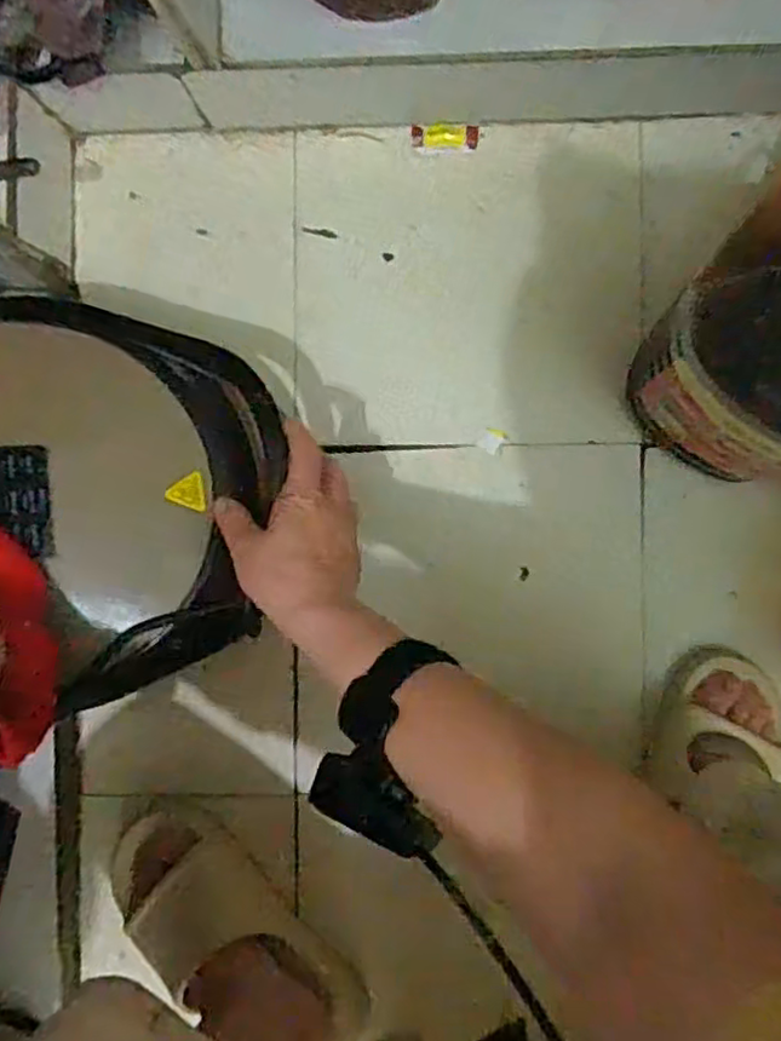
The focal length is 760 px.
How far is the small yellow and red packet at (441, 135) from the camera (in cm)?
66.2
